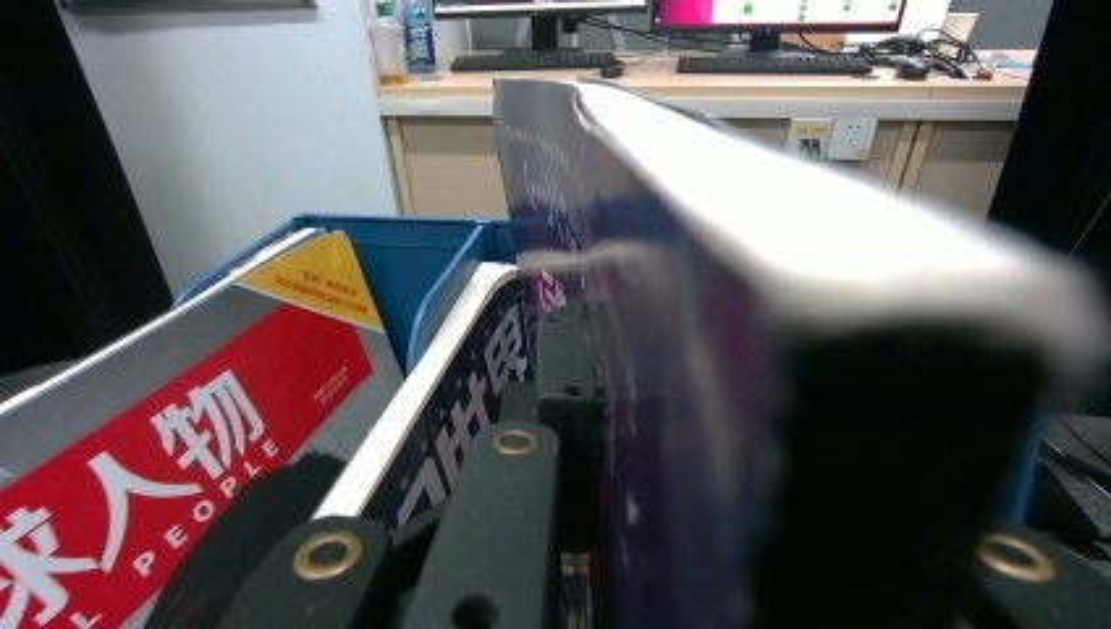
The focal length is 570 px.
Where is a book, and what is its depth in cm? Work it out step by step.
Pixel: (218, 412)
Edge pixels: (121, 342), (250, 559)
Apparent size = sqrt((250 - 121)^2 + (559 - 342)^2) = 252 px
Physical size: about 8.2 cm
Depth = focal length * physical size / apparent size = 570 * 8.2 / 252 = 18.5 cm
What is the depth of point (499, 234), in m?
0.230
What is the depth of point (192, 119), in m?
1.411
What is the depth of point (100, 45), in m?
1.346
